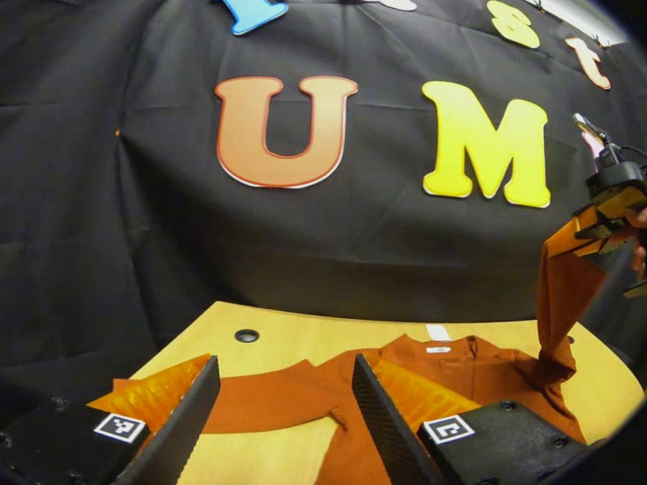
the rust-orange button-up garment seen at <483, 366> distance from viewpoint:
446 mm
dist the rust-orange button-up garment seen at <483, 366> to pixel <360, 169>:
521 mm
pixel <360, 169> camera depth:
571 mm
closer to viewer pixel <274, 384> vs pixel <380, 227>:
pixel <274, 384>
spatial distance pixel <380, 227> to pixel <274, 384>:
403 mm
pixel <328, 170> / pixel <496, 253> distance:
447 mm
